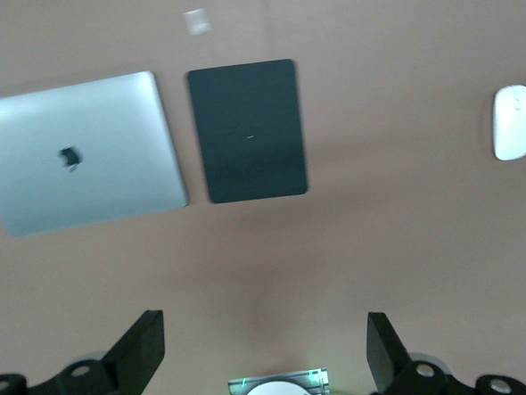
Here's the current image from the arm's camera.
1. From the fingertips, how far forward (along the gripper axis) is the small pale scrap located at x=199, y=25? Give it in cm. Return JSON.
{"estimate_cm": 34.1}
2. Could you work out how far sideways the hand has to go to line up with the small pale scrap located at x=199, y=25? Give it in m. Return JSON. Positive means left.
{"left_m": 0.115}
